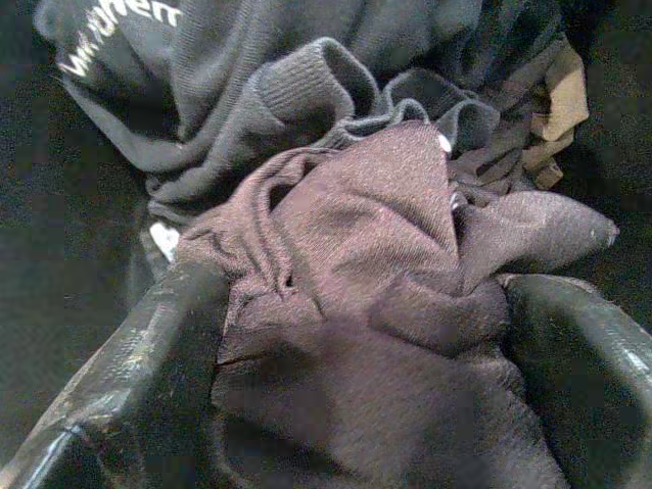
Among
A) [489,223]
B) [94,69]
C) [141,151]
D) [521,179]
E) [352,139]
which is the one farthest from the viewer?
[521,179]

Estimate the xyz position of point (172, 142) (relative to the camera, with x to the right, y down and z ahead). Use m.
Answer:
(-0.067, -0.044, 0.180)

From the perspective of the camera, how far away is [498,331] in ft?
0.289

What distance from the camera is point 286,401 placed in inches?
3.02

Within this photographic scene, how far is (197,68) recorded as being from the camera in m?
0.132

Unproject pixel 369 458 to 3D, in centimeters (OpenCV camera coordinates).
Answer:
(0.7, 3.6, 6.9)

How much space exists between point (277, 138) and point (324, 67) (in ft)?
0.096

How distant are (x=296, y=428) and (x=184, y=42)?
116 mm

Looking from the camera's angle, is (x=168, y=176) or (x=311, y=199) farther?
(x=168, y=176)

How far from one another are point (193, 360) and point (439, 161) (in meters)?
0.068

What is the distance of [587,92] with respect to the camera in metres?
0.210

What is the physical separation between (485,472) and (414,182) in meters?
0.059

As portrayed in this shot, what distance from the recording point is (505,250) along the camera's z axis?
95 mm

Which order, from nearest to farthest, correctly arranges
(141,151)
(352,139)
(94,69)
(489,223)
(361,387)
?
1. (361,387)
2. (489,223)
3. (352,139)
4. (94,69)
5. (141,151)

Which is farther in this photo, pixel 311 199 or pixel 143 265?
pixel 143 265

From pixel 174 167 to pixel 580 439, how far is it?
168 millimetres

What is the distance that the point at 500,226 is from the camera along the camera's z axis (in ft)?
0.322

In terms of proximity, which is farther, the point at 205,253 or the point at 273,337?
the point at 205,253

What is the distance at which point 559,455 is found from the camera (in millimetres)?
73

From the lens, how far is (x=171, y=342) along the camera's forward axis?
67 mm

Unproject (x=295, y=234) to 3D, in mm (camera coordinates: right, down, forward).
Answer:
(-7, -2, 98)

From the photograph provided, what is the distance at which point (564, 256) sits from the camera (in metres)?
0.098

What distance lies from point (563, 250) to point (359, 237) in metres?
0.049
